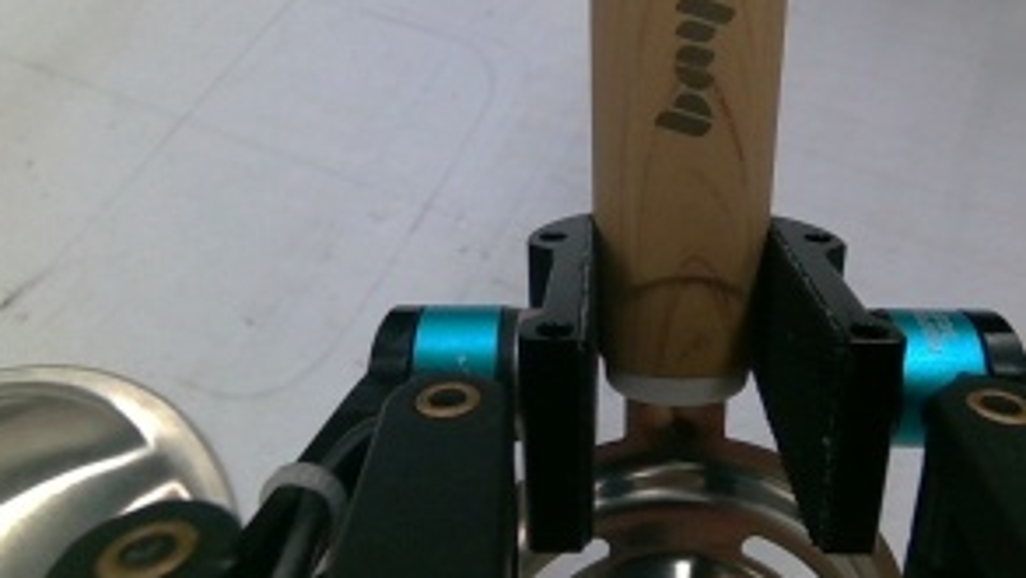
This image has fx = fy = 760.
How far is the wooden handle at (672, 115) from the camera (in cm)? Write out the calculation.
Actual size ≈ 2.0 cm
Edge pixels: (593, 115), (775, 115)
Size in pixels = 775 - 593 = 182 px
Depth = focal length * actual size / size in pixels = 760 * 2.0 / 182 = 8.4 cm
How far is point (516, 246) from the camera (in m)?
0.231
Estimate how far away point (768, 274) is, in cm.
8.7
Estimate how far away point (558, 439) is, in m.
0.076
